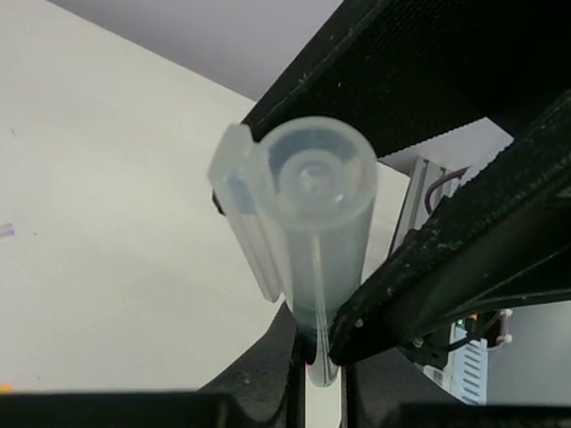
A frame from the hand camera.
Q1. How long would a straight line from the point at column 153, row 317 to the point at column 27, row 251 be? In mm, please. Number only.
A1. 122

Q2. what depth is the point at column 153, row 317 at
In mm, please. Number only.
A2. 444

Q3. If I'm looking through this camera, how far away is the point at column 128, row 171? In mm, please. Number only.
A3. 574

